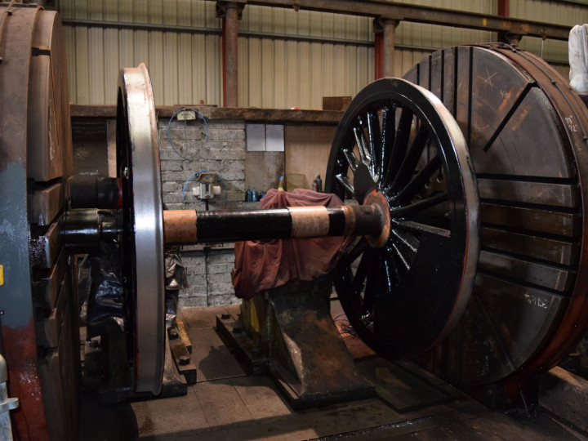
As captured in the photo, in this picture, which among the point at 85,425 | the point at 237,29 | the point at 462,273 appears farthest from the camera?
the point at 237,29

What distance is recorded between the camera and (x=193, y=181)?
5262 millimetres

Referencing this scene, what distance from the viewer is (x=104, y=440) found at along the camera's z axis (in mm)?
2457

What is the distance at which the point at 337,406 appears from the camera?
2.77 m

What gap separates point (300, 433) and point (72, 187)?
60.8 inches

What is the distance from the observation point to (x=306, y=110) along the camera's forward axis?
220 inches

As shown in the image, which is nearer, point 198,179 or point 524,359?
point 524,359

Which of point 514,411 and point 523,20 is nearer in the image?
point 514,411

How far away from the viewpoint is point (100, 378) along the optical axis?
2.96 meters

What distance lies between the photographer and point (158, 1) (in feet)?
22.5

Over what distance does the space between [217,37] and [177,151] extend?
2.66 metres

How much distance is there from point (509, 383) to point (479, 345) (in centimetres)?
24

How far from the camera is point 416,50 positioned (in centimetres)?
828

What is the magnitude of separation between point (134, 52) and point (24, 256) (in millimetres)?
5906

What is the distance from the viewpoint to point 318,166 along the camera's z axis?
605 cm

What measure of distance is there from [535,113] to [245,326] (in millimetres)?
2374

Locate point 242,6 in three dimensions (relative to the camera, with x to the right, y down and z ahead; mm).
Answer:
(-633, -2619, 6406)

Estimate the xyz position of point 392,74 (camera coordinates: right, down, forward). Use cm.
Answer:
(137, -203, 731)

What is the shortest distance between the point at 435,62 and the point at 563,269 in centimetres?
132

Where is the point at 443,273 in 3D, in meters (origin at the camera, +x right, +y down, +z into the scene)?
(0.65, 0.23, 2.28)

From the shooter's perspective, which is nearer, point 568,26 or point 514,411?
point 514,411

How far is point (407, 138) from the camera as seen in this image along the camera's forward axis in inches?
106

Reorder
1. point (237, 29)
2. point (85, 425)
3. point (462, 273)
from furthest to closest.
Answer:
1. point (237, 29)
2. point (85, 425)
3. point (462, 273)
